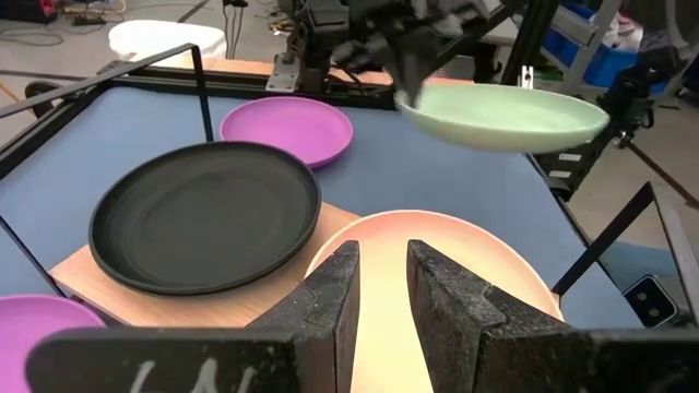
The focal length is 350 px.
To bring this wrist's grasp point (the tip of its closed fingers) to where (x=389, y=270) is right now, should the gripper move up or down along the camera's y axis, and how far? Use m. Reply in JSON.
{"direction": "down", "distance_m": 0.042}

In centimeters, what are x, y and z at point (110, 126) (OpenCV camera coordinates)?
(-37.0, -11.3, 53.8)

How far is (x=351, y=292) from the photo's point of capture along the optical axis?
0.08 meters

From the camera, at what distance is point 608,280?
15.17 inches

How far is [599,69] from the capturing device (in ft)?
6.71

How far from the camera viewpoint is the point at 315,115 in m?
0.59

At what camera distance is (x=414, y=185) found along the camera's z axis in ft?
1.62

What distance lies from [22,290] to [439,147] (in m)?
0.54

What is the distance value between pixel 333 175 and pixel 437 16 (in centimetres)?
23.2

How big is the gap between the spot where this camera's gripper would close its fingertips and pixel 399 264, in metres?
0.20

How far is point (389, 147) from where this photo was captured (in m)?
0.56

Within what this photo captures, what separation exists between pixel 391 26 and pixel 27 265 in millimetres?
445

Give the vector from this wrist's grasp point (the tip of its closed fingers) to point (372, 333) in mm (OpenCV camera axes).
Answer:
(6, 87, 169)

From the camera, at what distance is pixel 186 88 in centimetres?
63.2

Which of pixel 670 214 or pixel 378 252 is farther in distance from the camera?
pixel 378 252

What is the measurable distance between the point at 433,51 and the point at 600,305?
1.054ft

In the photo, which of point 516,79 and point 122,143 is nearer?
point 122,143

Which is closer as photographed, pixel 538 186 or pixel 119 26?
pixel 538 186

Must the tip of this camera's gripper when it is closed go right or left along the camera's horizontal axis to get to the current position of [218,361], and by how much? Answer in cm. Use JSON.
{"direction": "left", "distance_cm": 2.4}

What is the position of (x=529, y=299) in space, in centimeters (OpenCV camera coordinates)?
(13.7, 7.8, 27.3)

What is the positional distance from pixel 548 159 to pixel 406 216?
0.57 m

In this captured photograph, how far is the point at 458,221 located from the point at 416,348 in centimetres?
10.7

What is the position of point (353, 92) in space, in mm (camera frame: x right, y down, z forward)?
(2, -200, 661)

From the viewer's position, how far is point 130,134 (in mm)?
525

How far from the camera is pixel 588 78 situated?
83.32 inches

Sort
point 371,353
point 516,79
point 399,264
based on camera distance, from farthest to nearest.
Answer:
point 516,79 > point 399,264 > point 371,353

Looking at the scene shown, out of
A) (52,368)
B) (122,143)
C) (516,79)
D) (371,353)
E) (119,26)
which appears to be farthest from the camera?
(119,26)
